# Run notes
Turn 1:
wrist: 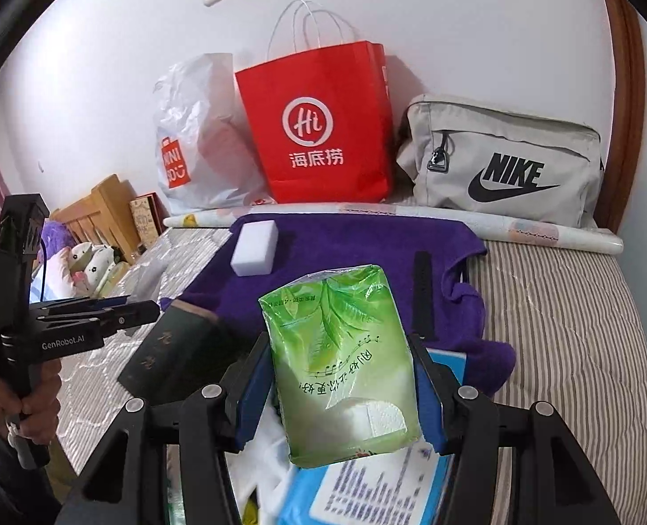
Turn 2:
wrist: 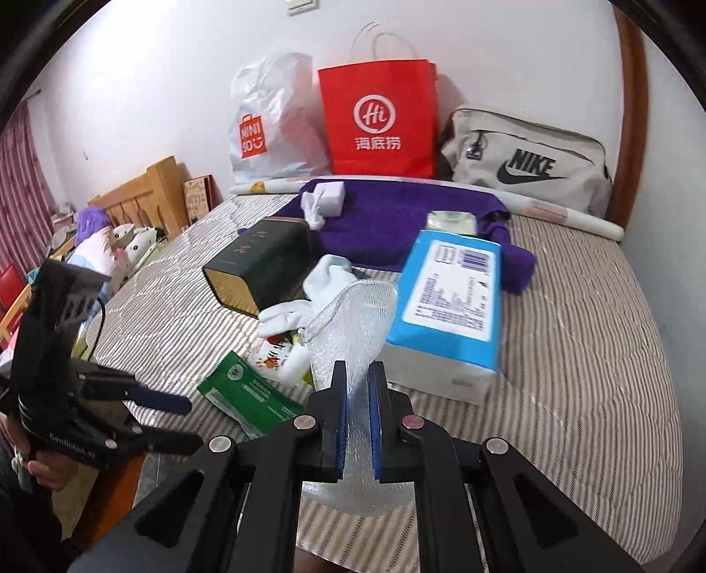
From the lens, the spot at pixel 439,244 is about 10.0 in away.
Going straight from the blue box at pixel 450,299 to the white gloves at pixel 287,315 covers 5.8 in.
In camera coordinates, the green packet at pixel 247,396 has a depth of 8.2 in.
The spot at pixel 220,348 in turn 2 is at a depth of 10.4 in.
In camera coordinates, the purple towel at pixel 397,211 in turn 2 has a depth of 17.1 in.
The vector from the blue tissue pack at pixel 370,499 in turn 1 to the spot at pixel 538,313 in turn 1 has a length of 10.3 in.
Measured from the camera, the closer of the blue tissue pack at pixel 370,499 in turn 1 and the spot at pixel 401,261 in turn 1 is the blue tissue pack at pixel 370,499 in turn 1.
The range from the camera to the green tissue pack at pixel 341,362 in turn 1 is 3.7 in.
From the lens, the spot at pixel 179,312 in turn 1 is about 10.2 in away.
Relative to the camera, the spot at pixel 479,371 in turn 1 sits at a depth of 6.9 in.
